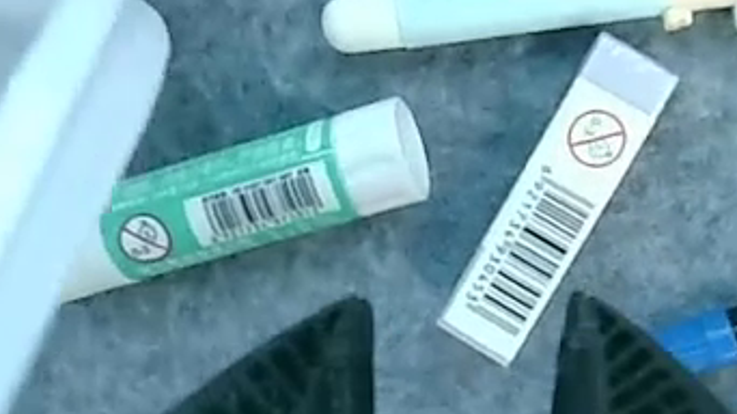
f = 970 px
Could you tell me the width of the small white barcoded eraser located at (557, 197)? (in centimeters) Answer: About 1.6 cm
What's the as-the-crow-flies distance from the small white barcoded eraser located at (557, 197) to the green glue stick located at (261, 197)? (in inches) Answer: About 2.1 in
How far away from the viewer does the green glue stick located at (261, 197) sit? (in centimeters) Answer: About 17.6 cm
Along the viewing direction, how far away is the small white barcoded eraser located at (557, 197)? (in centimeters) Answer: About 17.0 cm
